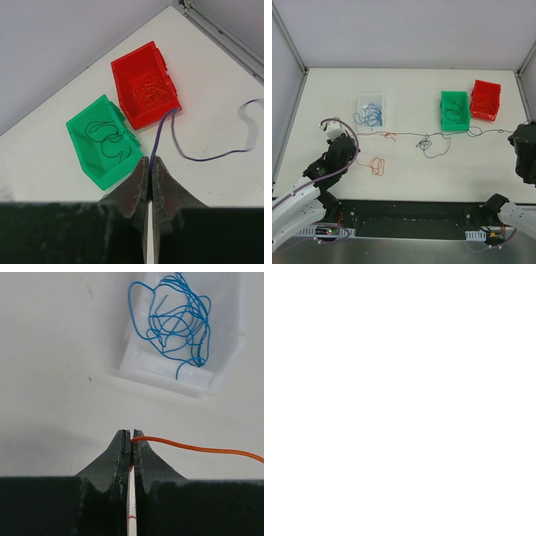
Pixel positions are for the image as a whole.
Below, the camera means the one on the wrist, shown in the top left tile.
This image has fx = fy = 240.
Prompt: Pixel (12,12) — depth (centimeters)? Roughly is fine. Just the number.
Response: 58

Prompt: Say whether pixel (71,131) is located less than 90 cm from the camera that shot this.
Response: yes

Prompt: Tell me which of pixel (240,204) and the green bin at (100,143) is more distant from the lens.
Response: green bin at (100,143)

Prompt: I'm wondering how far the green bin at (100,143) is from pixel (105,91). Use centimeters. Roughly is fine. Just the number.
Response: 16

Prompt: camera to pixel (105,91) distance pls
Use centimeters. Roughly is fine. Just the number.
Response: 68

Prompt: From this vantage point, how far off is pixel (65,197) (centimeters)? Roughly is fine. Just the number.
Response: 59

